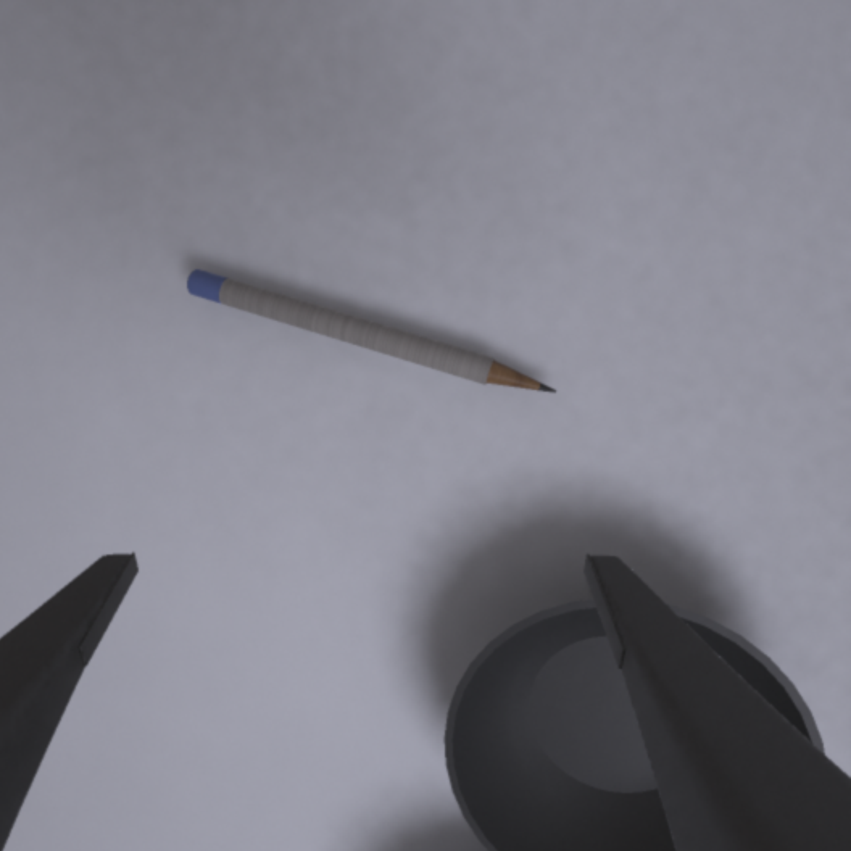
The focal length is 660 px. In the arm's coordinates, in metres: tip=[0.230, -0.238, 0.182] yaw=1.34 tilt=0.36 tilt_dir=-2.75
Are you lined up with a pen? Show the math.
Pen: at (358, 331)
Where the gripper would land: (442, 450)
Gap right in the image ≈ -0.030 m
Gap up in the image ≈ 0.046 m
Image right, in the arm's axes = (cos(yaw), sin(yaw)) = (cos(1.34), sin(1.34)) = (0.229, 0.973)
Image up, in the arm's axes = (-sin(yaw), cos(yaw)) = (-0.973, 0.229)
Move = gap right · image right + gap up · image up = -0.030 · (0.229, 0.973) + 0.046 · (-0.973, 0.229) = (-0.052, -0.019) m
Target = tip + move = (0.230, -0.238) + (-0.052, -0.019) = (0.178, -0.257) m
Distance to move = √((-0.052)² + (-0.019)²) = 0.055 m
Lined up (within 0.02 m)? 0.055 ≥ 0.02, so no
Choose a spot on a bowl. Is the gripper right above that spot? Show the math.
Bowl: at (574, 745)
Where the gripper would land: (442, 450)
Gap right in the image ≈ 0.054 m
Gap up in the image ≈ -0.116 m
Image right, in the arm's axes = (cos(yaw), sin(yaw)) = (cos(1.34), sin(1.34)) = (0.229, 0.973)
Image up, in the arm's axes = (-sin(yaw), cos(yaw)) = (-0.973, 0.229)
Move = gap right · image right + gap up · image up = 0.054 · (0.229, 0.973) + (-0.116) · (-0.973, 0.229) = (0.125, 0.026) m
Target = tip + move = (0.230, -0.238) + (0.125, 0.026) = (0.355, -0.212) m
Distance to move = √(0.125² + 0.026²) = 0.128 m
Lined up (within 0.02 m)? 0.128 ≥ 0.02, so no
